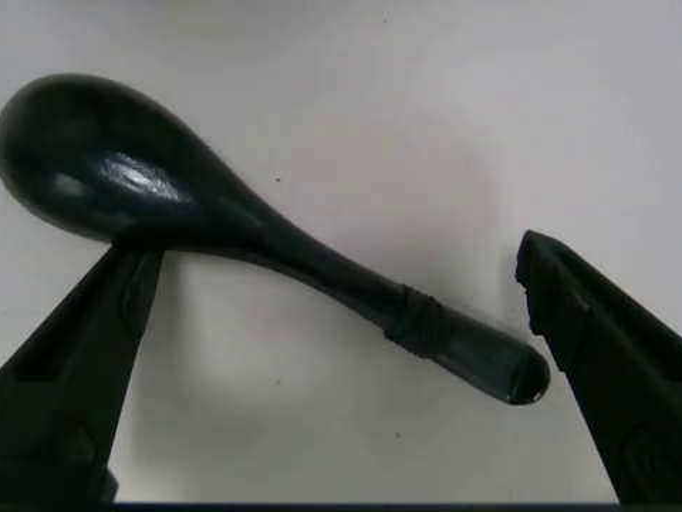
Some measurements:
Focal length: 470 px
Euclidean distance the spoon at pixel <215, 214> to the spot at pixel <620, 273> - 0.109 m
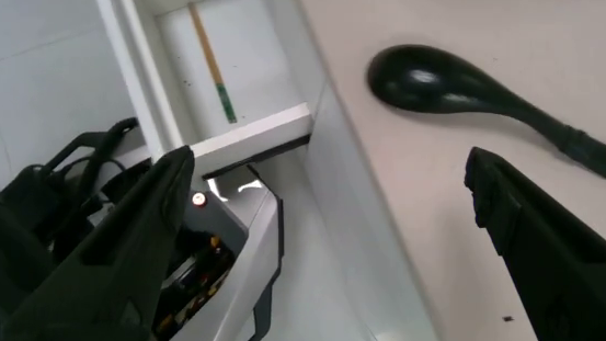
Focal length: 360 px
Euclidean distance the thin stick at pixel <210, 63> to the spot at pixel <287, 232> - 0.479 m
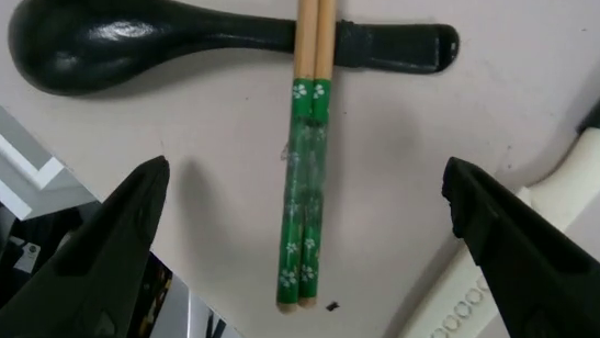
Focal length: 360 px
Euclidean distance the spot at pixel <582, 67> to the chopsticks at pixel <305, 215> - 0.119 m
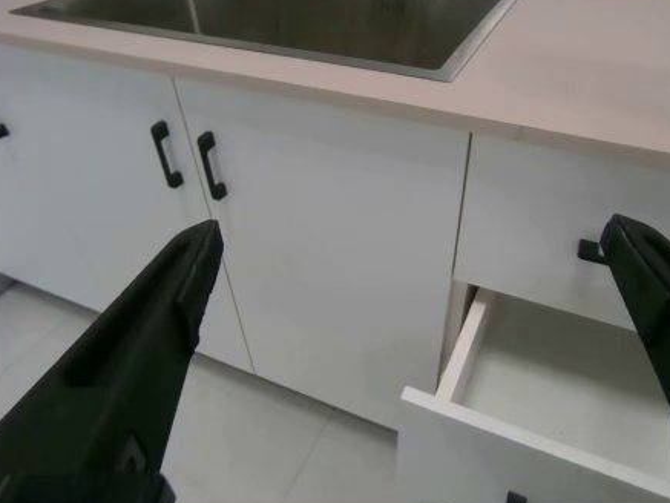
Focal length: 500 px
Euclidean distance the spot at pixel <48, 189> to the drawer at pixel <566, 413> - 0.913 m
